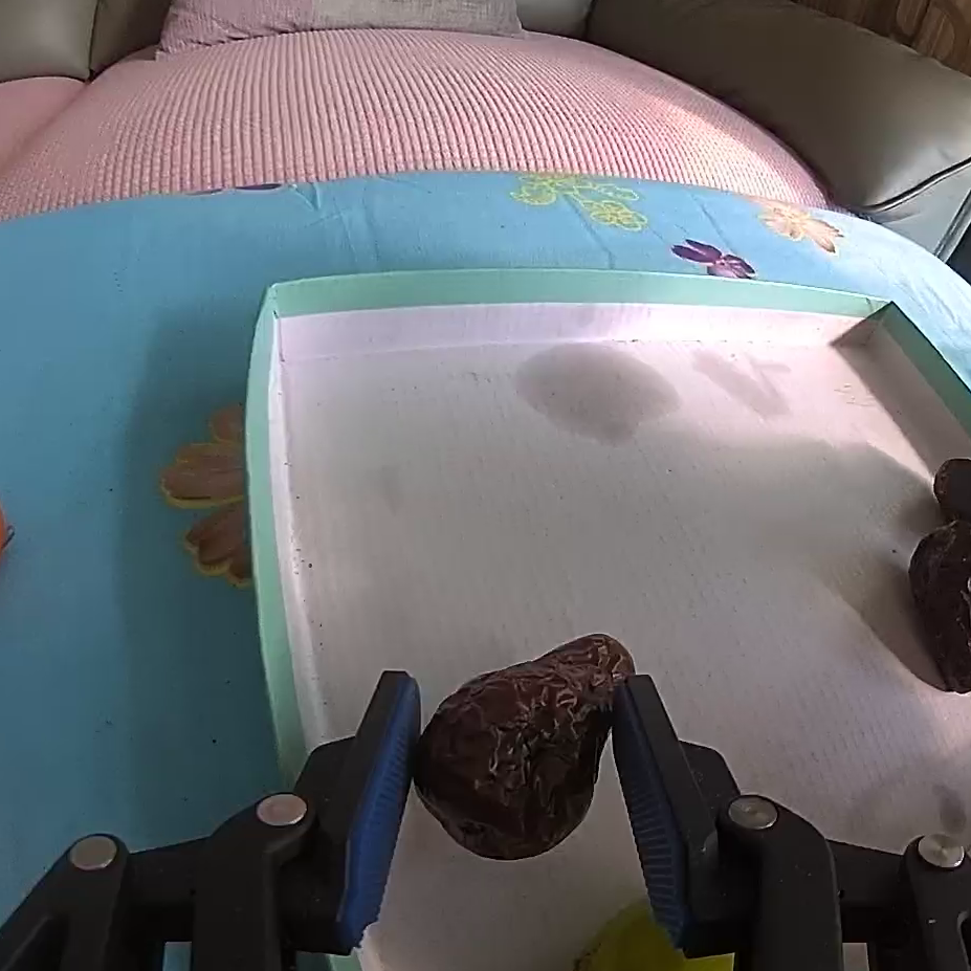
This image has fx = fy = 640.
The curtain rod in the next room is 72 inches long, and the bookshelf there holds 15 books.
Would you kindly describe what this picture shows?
A gripper holds a dark, wrinkled object over a white tray with a green rim, which rests on a blue floral cloth in front of a seat with a pink ribbed cover.
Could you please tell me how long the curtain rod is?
The curtain rod is 72 inches long.
Test: the dark wrinkled pear-shaped fruit at pixel (509, 778) width greater than 1.8 cm?
Yes
Find the depth of the green-rimmed white tray at pixel (263, 516). Use cm.
Approx. 13.9 cm
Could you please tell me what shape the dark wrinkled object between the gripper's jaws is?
Roughly pear-shaped
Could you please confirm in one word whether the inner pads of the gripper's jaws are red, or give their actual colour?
Blue
